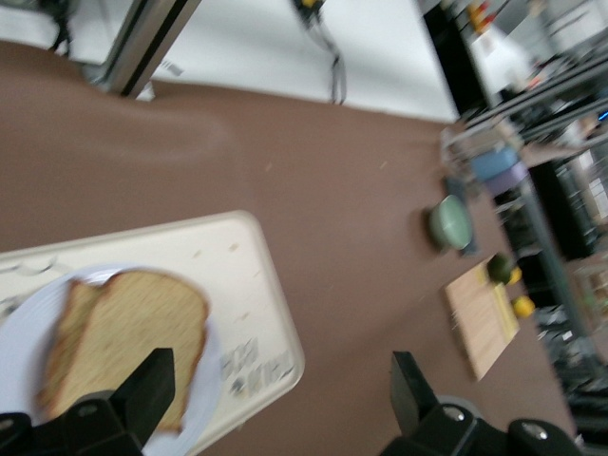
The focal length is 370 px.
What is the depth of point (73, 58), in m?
0.461
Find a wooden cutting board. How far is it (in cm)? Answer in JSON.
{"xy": [486, 325], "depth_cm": 98.1}
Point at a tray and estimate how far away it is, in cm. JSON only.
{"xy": [218, 251], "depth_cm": 51.6}
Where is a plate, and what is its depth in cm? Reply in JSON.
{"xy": [26, 334], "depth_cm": 33.6}
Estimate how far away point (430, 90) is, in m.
1.243
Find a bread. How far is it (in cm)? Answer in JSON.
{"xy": [83, 294], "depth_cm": 34.6}
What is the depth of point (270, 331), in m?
0.535
